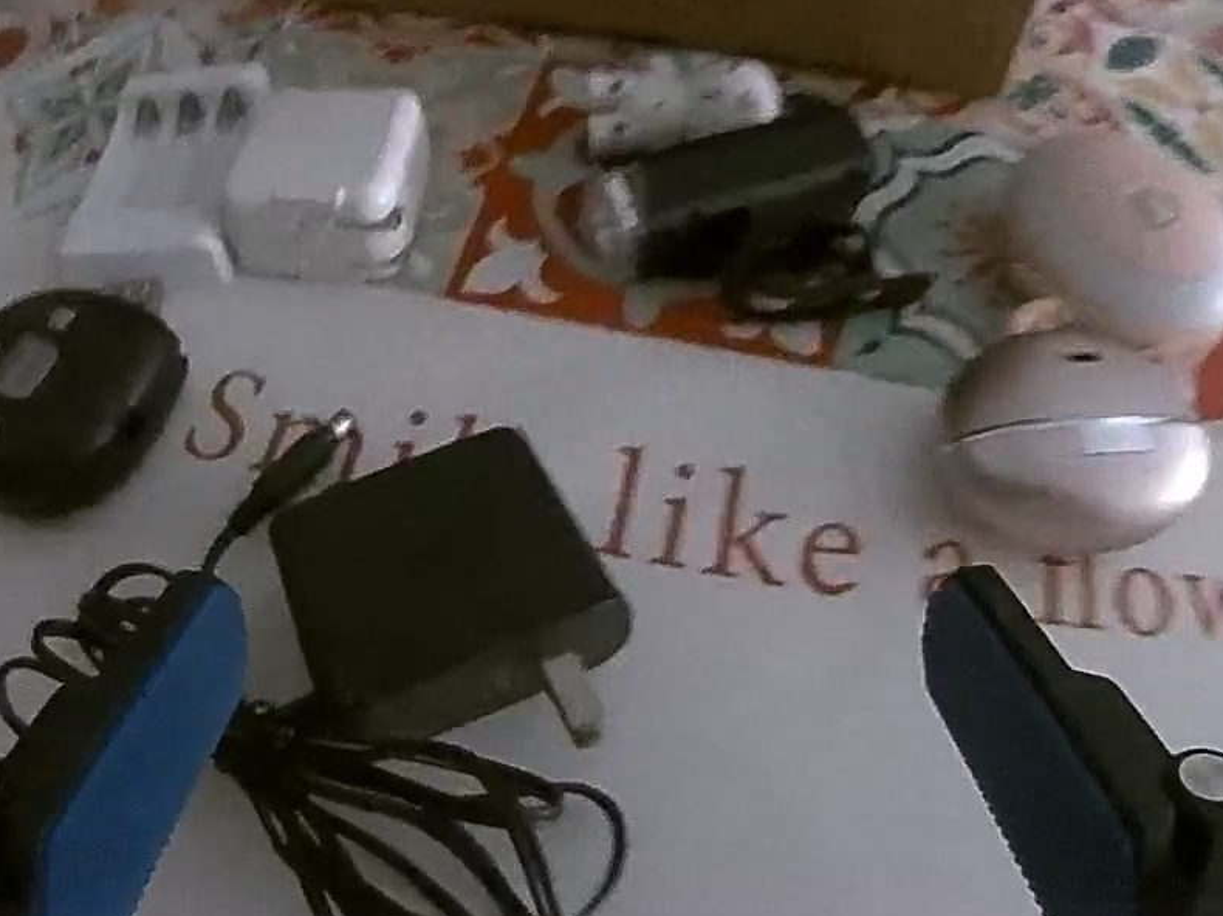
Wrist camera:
[request] In a swap of the black power adapter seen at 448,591 and the small dark gadget seen at 61,389, is the small dark gadget seen at 61,389's trip across the image toward the left or right?
[reply] right
[request] Suppose the white oval gadget seen at 1075,444 is rotated so it points at the black power adapter. Does it then point right or left in the camera's view?
[reply] left
[request] If this photo were flipped horizontally, which side of the small dark gadget seen at 61,389 would the white oval gadget seen at 1075,444 appear on, left or right?
[reply] left
